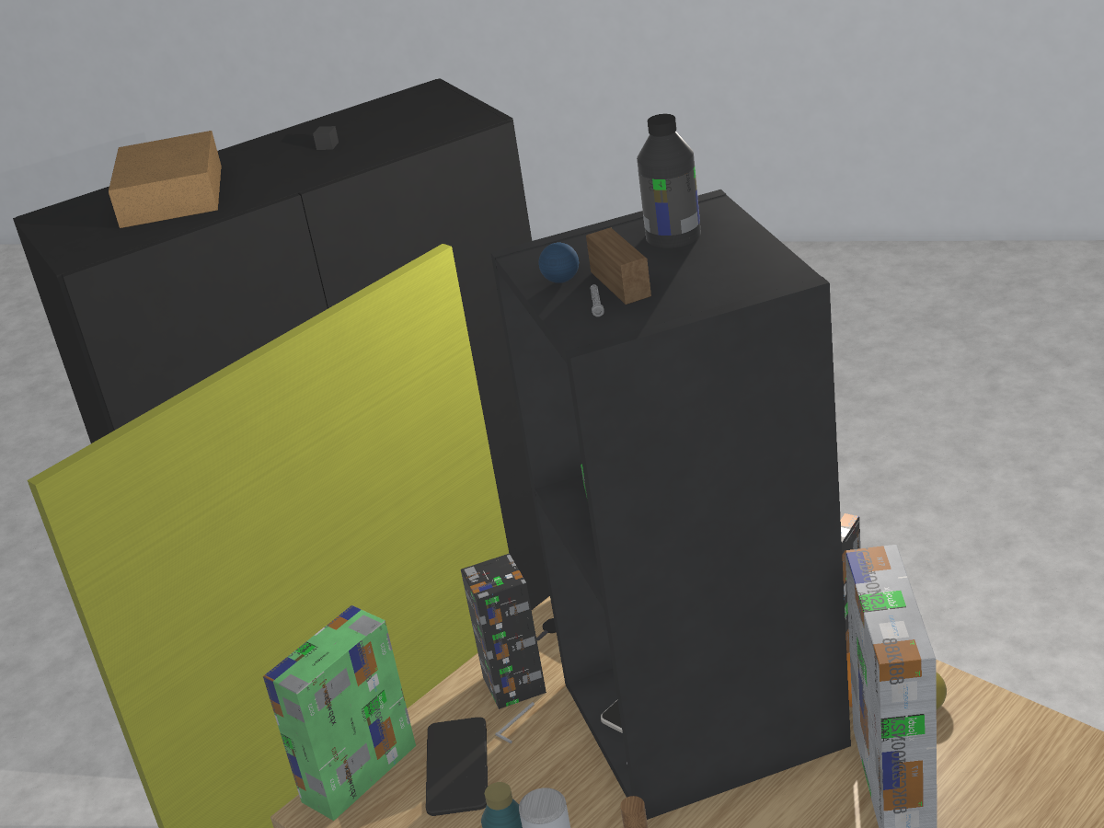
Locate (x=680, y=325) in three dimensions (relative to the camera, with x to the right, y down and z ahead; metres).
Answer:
(0.128, -0.088, 1.579)

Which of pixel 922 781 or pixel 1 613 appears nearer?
pixel 922 781

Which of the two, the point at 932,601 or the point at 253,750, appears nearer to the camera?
the point at 253,750

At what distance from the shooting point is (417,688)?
8.596ft

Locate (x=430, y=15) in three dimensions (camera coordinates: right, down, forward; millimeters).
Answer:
(-376, -1231, 4894)

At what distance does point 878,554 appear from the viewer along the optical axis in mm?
1813

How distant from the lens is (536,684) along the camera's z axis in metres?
2.097

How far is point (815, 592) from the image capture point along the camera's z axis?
1812 mm

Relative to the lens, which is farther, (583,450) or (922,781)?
(922,781)

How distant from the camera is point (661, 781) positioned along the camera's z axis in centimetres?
187.6

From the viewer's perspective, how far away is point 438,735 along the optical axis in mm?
2058

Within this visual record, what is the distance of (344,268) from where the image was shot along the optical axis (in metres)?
2.913

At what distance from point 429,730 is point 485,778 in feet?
0.404

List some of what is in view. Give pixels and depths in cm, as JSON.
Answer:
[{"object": "block", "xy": [618, 266], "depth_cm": 161.2}, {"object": "box", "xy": [891, 689], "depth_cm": 167.8}]

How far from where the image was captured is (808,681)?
73.87 inches

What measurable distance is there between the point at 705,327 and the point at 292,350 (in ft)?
2.665

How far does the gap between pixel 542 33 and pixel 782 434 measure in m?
3.373

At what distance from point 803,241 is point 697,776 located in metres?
3.310
